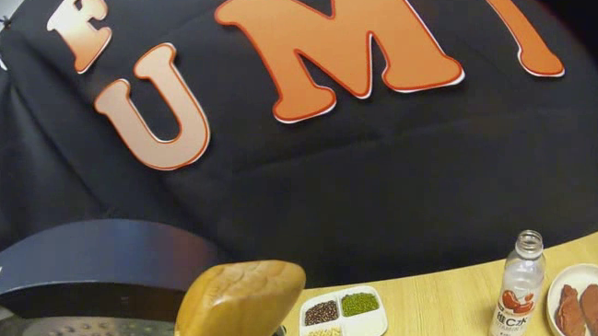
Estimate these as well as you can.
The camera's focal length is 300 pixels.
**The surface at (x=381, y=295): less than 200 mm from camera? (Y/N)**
N

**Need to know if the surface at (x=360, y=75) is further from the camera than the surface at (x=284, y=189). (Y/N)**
N

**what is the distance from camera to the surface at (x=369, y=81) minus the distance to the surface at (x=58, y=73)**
Depth difference is -103 mm.

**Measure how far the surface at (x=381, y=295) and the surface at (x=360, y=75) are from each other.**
Looks like 459 mm.

